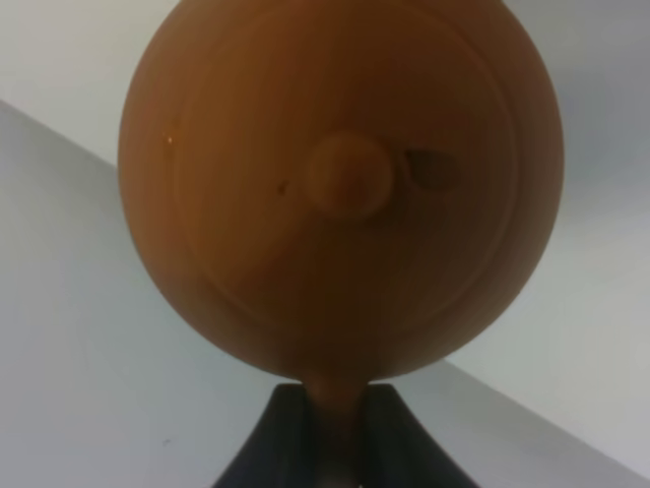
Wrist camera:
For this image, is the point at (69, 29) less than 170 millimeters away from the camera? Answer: nope
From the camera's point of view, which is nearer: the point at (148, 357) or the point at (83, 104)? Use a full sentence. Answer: Between the point at (83, 104) and the point at (148, 357), the nearer to the camera turns out to be the point at (83, 104).
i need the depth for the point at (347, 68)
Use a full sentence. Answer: The camera is separated from the point at (347, 68) by 92 millimeters.
